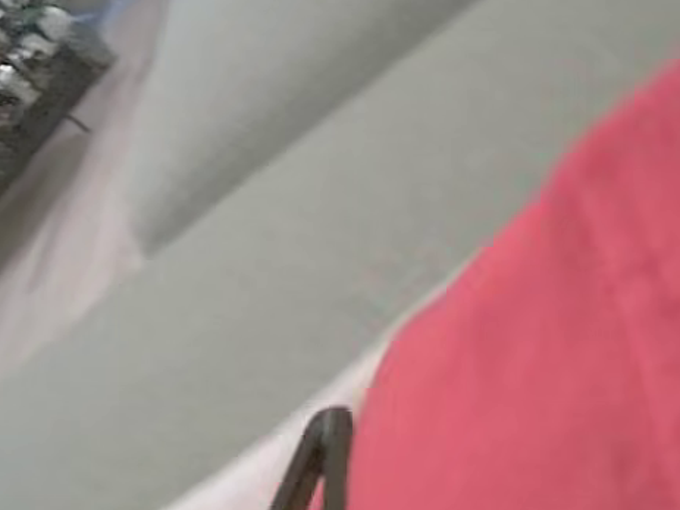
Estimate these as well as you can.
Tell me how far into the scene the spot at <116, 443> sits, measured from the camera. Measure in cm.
About 28.0 centimetres from the camera.

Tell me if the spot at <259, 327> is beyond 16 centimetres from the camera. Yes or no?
yes

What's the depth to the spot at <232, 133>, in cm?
Around 54.2 centimetres.

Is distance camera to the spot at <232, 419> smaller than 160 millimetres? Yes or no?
no

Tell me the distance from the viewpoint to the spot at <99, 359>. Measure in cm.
The depth is 34.6 centimetres.

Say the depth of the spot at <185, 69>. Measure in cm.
It's 65.1 centimetres away.

